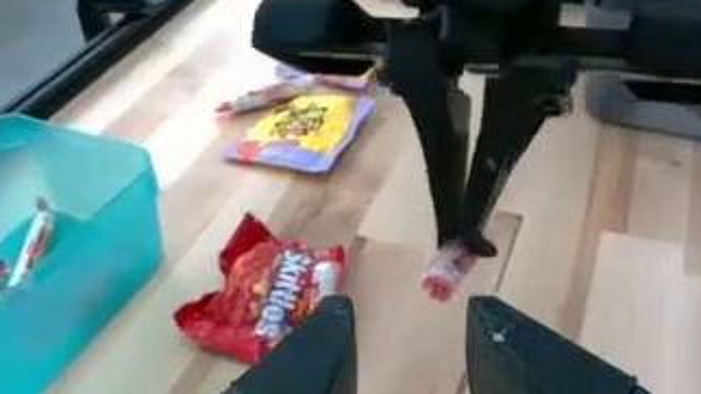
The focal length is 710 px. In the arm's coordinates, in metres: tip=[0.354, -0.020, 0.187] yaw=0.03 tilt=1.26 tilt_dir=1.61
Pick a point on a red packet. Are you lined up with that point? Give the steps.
Red packet: at (262, 288)
Spot straight below the gripper: below the picture
Offset right in the picture ≈ -0.061 m
Offset up in the picture ≈ 0.186 m
Picture right, in the arm's axes = (cos(yaw), sin(yaw)) = (cos(0.03), sin(0.03)) = (1.000, 0.030)
Picture up, in the arm's axes = (-sin(yaw), cos(yaw)) = (-0.030, 1.000)
Move = offset right * picture right + offset up * picture up = -0.061 * (1.000, 0.030) + 0.186 * (-0.030, 1.000) = (-0.067, 0.184) m
Target = tip + move = (0.354, -0.020) + (-0.067, 0.184) = (0.287, 0.164) m
Distance to move = sqrt((-0.067)^2 + 0.184^2) = 0.196 m
Lined up (within 0.02 m)? 0.196 >= 0.02, so no
